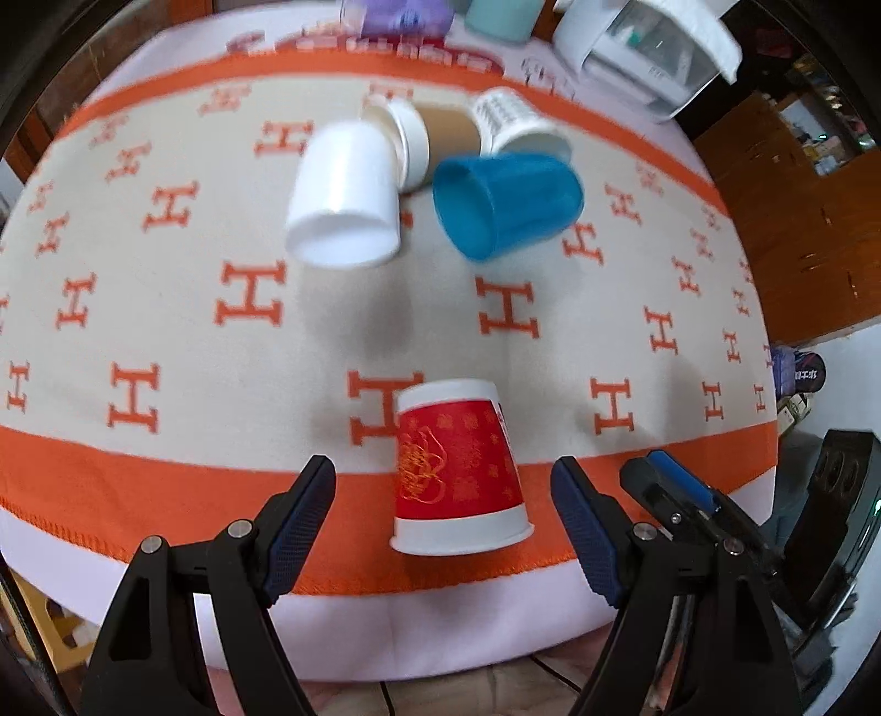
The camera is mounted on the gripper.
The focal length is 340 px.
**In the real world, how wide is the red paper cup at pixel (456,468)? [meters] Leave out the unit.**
0.055

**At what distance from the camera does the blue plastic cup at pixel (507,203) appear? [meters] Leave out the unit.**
0.181

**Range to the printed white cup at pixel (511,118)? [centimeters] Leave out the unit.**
20.0

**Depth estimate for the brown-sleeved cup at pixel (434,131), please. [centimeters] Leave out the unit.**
17.7

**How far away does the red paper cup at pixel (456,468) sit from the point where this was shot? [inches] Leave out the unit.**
5.5

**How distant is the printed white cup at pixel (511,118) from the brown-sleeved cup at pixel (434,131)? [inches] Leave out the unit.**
2.9

